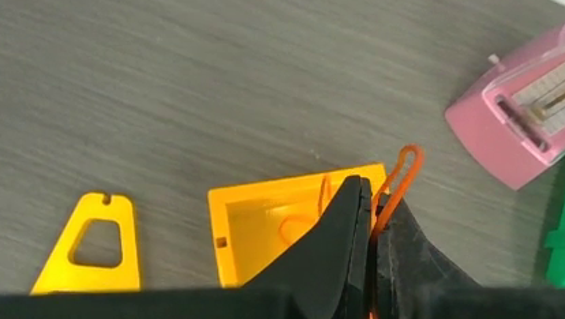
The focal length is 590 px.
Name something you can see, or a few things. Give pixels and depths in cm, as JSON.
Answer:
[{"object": "yellow bin", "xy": [272, 218], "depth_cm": 46.8}]

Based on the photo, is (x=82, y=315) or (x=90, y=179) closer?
(x=82, y=315)

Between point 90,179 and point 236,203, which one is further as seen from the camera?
point 90,179

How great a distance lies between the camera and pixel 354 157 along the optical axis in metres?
0.486

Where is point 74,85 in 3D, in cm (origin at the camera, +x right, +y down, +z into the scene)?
(-15.7, -5.8, 48.5)

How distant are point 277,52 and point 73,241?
0.689 ft

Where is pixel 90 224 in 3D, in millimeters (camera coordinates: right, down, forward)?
(-137, 47, 465)

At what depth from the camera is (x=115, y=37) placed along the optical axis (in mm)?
493

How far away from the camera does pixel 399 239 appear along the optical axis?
0.103 meters

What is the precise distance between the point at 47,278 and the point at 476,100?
1.100 ft

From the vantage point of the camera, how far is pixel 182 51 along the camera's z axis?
49.4cm

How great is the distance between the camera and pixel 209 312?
0.035 m

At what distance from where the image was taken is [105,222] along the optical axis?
465 millimetres

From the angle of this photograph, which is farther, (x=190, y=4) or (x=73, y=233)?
(x=190, y=4)

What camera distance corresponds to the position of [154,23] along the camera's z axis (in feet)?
1.632

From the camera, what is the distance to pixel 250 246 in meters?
0.465

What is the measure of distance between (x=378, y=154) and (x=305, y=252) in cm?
39.6

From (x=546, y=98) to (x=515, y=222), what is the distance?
131mm
